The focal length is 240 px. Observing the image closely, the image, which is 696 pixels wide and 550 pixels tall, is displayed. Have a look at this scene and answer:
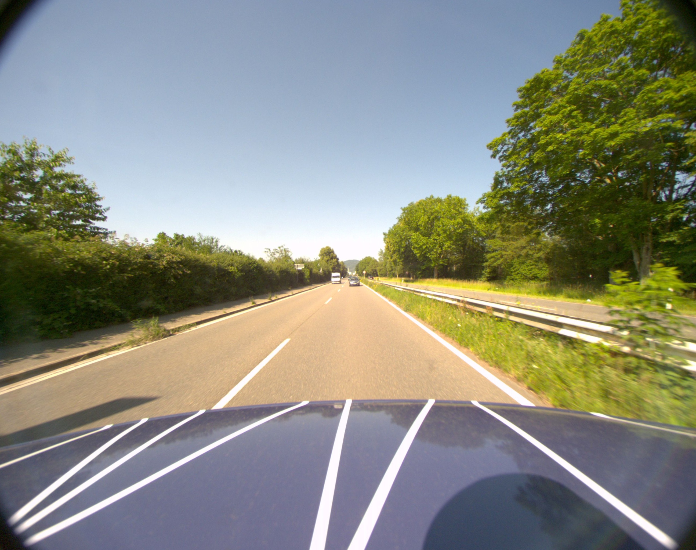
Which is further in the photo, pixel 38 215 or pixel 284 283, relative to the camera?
pixel 284 283

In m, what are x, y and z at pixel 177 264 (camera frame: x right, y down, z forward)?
(-8.16, -0.63, 11.59)

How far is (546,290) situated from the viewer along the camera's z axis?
67.3ft

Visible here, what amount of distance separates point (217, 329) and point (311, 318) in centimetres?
331

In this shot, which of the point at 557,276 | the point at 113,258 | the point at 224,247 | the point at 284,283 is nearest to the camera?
the point at 113,258

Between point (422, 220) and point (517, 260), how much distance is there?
53.4ft

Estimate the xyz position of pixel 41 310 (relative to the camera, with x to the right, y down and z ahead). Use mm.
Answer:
(-8271, 881, 6569)

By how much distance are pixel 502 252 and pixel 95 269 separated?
44823mm

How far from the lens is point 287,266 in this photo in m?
31.8

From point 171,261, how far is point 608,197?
2561cm

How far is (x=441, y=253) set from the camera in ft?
161

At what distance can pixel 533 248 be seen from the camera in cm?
3715

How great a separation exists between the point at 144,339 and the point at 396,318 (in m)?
7.75

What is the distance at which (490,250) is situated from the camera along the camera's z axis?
154ft

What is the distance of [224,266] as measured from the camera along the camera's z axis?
52.0ft

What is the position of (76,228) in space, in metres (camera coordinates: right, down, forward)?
(-11.19, -2.00, 10.03)

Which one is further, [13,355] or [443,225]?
[443,225]

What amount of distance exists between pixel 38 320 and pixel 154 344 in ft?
10.0

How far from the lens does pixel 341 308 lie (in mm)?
12361

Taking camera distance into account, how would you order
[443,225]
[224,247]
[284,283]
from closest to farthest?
[224,247]
[284,283]
[443,225]

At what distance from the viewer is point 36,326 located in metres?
6.18

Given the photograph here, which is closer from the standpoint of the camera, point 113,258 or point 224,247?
point 113,258

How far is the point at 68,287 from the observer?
7.32 meters
